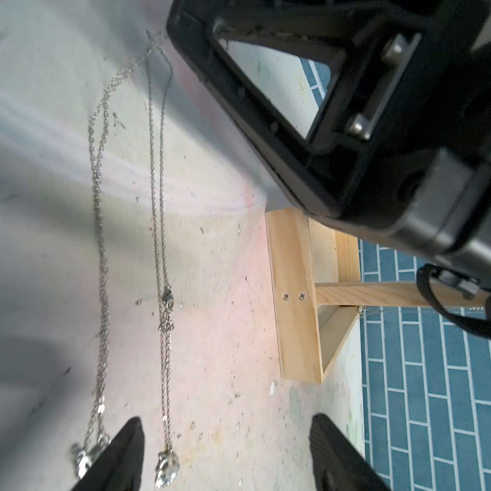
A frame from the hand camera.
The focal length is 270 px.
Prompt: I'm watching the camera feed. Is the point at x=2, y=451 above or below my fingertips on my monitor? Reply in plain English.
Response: The point at x=2, y=451 appears below the fingertips in the picture.

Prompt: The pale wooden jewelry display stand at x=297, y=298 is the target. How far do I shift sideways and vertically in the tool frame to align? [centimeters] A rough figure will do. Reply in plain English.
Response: It's 6 cm right and 5 cm down in the gripper's frame.

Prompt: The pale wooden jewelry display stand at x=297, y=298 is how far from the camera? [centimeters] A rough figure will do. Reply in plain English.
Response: Close to 25 cm.

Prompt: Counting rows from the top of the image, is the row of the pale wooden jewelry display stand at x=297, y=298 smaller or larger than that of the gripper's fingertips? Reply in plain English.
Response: The row number is smaller for the pale wooden jewelry display stand at x=297, y=298.

